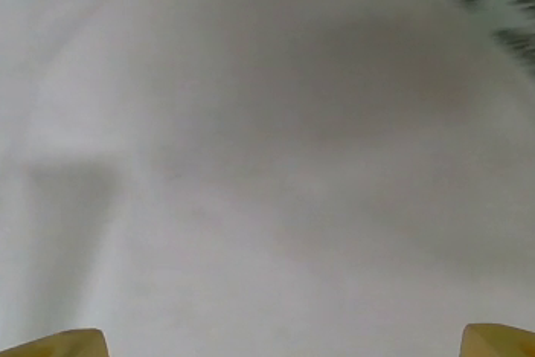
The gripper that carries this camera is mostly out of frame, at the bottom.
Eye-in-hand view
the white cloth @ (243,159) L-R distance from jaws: 1.0 cm to the left
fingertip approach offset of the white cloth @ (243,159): 8.1 cm
